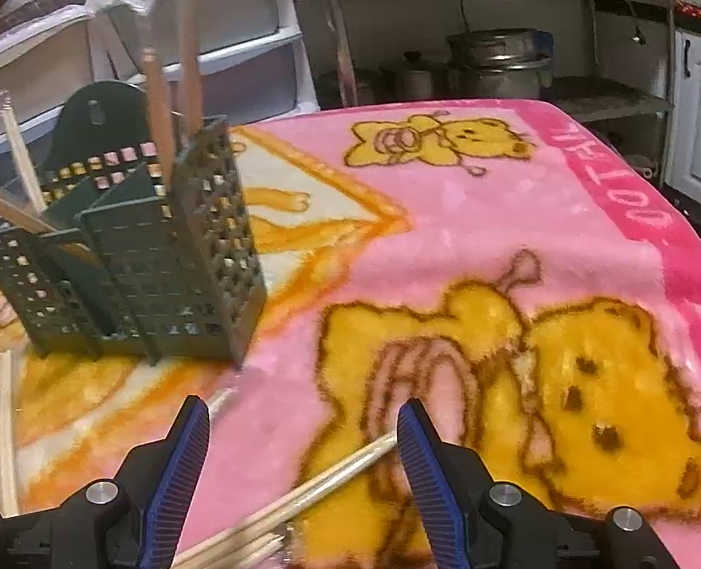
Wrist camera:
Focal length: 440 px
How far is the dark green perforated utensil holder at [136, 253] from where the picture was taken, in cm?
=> 19.8 cm
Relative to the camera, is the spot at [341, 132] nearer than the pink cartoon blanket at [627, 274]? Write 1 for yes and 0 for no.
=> 0
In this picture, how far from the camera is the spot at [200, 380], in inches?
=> 9.1 in
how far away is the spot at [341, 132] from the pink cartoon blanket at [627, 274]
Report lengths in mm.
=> 392 mm
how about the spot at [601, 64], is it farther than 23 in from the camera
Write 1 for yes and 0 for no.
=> 1
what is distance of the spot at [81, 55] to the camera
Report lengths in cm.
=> 61.8 cm
